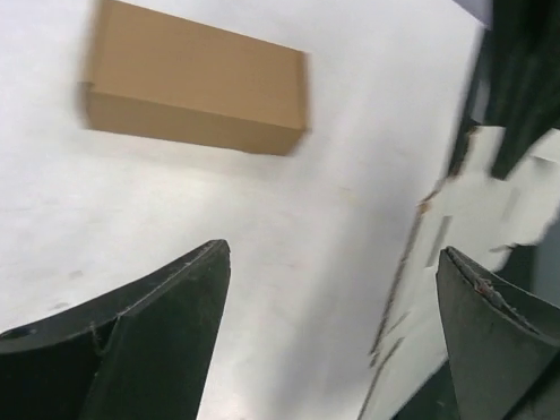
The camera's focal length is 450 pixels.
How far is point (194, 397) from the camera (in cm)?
11.8
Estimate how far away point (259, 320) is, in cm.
37.0
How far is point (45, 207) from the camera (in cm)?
32.7
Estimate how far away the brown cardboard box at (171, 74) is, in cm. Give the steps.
Actual size ≈ 17.8 cm
Opposite edges: (87, 61), (306, 96)
Apparent size = √((306 - 87)² + (96 - 61)²) = 222 px
Distance from the camera = focal length × actual size / apparent size = 450 × 17.8 / 222 = 36.1 cm
